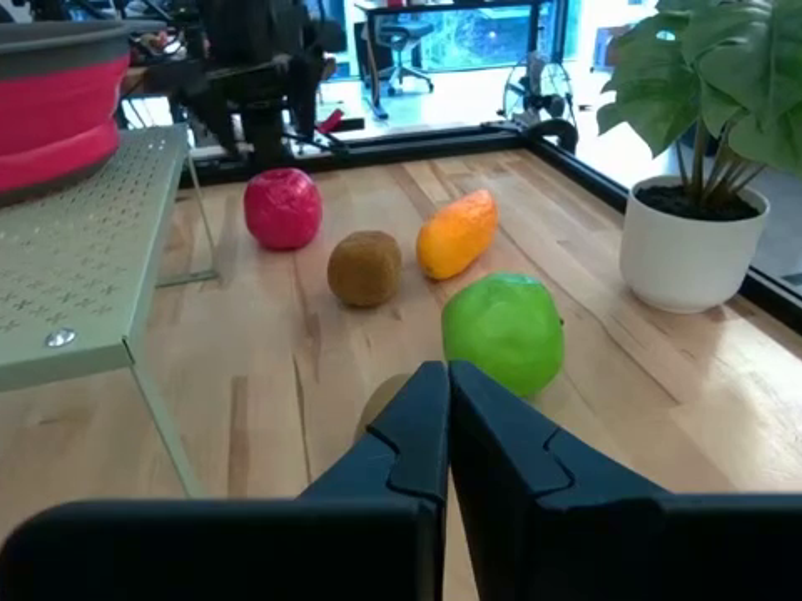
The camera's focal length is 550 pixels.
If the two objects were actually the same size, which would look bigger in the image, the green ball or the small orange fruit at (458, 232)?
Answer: The green ball
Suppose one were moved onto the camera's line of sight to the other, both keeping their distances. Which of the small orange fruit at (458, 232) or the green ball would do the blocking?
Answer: The green ball
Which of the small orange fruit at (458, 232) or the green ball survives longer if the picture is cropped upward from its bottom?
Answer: The small orange fruit
